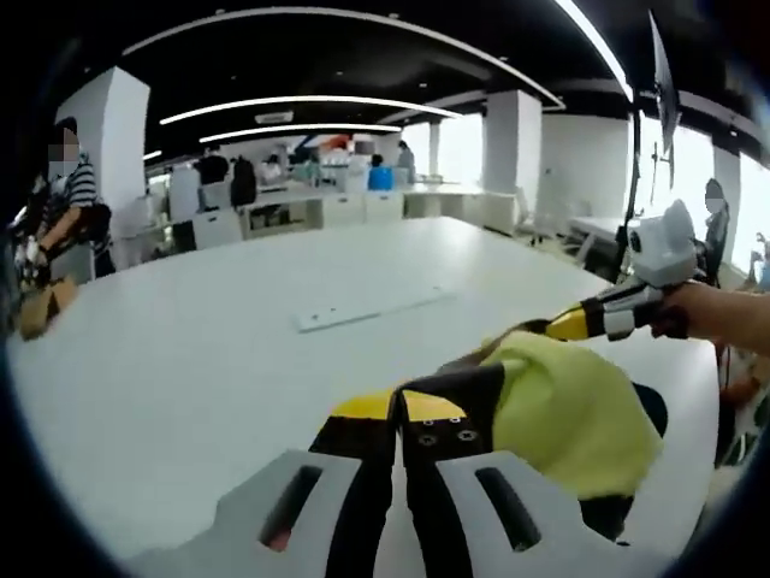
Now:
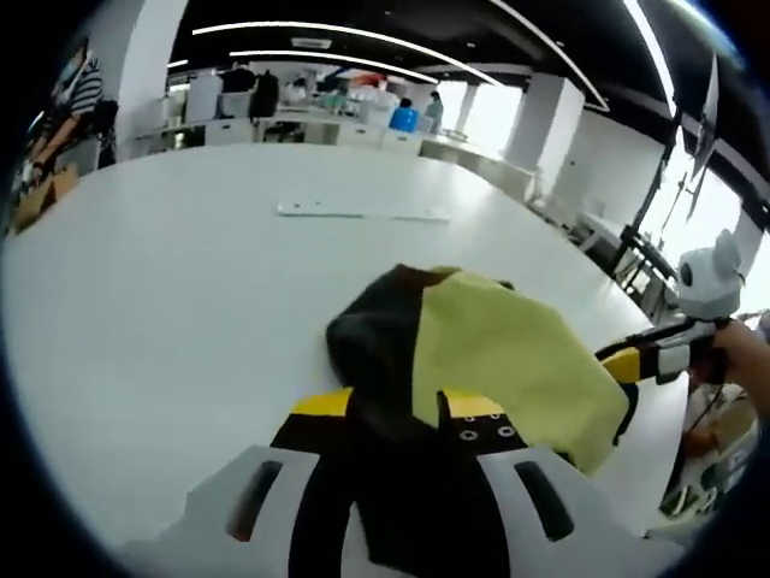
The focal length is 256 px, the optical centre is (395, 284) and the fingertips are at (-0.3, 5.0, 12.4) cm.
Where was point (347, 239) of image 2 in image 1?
[371, 345]
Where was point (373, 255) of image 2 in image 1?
[398, 354]
